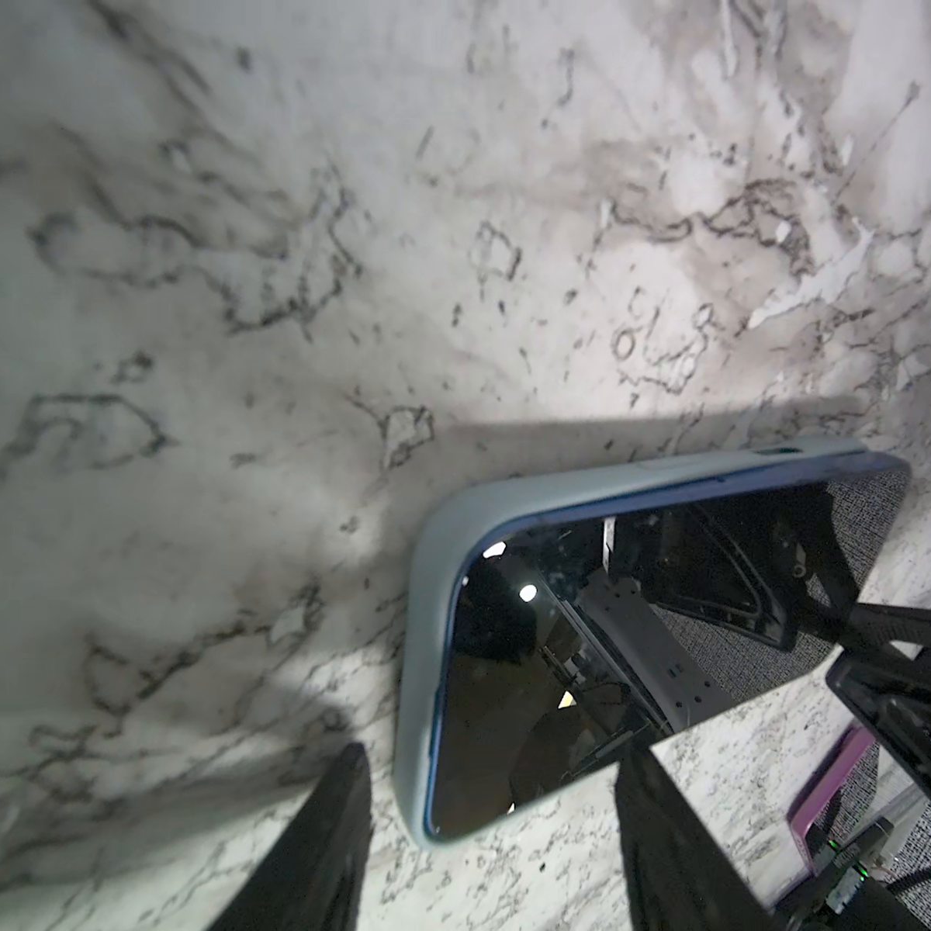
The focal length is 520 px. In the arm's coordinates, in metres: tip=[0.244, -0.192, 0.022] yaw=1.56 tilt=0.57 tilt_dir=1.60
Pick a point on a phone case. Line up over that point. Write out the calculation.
Phone case: at (420, 645)
Spot straight below the gripper: (472, 760)
Error right in the picture ~ -0.006 m
Error up in the picture ~ 0.026 m
Picture right, in the arm's axes = (cos(yaw), sin(yaw)) = (cos(1.56), sin(1.56)) = (0.011, 1.000)
Picture up, in the arm's axes = (-sin(yaw), cos(yaw)) = (-1.000, 0.011)
Move = error right * picture right + error up * picture up = -0.006 * (0.011, 1.000) + 0.026 * (-1.000, 0.011) = (-0.026, -0.006) m
New position = tip + move = (0.244, -0.192) + (-0.026, -0.006) = (0.218, -0.198) m
Length of the move = sqrt((-0.026)**2 + (-0.006)**2) = 0.027 m
Lined up before the move (within 0.02 m)? 0.027 >= 0.02, so no
